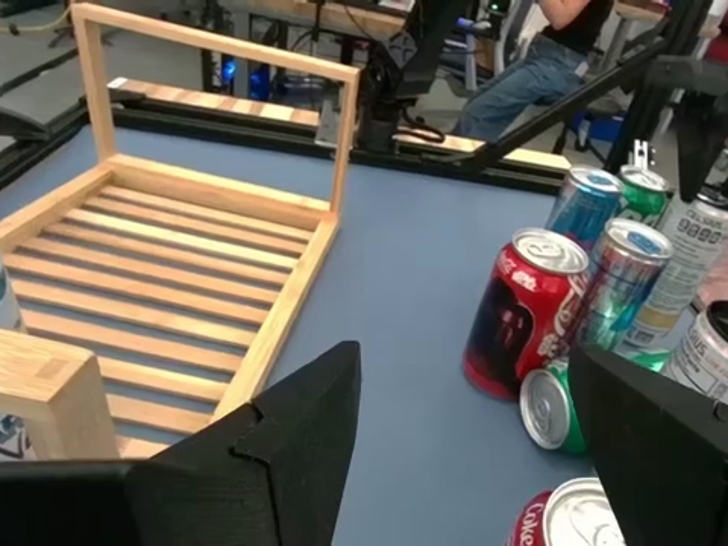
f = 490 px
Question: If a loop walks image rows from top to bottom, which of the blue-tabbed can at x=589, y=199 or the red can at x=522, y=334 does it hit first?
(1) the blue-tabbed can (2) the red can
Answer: (1) the blue-tabbed can

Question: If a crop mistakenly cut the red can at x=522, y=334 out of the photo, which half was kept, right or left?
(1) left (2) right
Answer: (1) left

